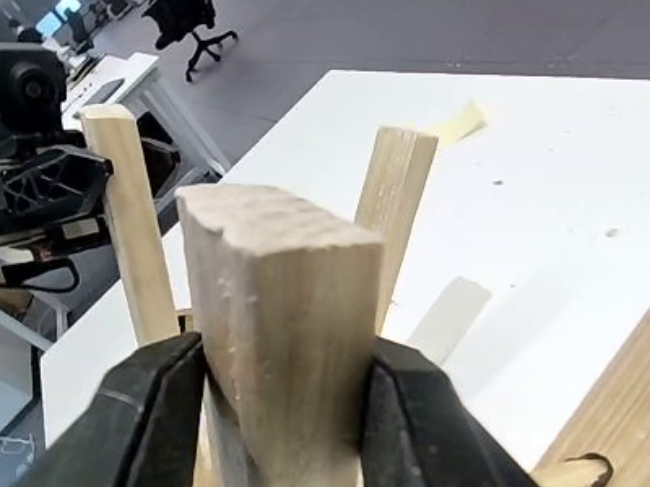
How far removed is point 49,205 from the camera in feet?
0.867

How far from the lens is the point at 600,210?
385 millimetres

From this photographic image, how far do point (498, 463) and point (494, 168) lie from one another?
1.461ft

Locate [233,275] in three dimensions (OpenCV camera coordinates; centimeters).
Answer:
(-1.5, 0.5, 7.7)

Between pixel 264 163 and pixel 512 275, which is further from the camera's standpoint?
pixel 264 163

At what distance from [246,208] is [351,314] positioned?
0.029m

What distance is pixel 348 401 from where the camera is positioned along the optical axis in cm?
8.5

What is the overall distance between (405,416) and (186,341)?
0.046m

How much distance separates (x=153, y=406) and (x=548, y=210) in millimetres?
396

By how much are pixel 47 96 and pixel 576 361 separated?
35.3 centimetres

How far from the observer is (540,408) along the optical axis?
300 mm

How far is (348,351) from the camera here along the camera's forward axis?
0.082 meters

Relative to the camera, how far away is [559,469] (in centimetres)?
15.7

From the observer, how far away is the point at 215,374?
0.091 meters

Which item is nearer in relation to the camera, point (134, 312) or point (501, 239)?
point (134, 312)

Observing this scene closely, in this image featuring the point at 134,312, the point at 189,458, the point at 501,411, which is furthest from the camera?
the point at 501,411

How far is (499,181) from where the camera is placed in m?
0.463

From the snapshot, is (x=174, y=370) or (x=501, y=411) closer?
(x=174, y=370)

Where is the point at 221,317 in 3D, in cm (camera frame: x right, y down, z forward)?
(-1.8, 1.3, 8.3)

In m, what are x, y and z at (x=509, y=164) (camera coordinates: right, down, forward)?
(0.162, -0.067, 0.470)

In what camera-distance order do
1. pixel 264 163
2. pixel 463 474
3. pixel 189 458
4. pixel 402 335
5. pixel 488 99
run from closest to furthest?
pixel 463 474 < pixel 189 458 < pixel 402 335 < pixel 488 99 < pixel 264 163

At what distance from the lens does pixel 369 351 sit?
0.085 meters
